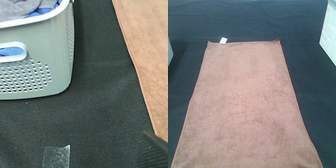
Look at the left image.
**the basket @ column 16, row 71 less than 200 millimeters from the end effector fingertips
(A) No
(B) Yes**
A

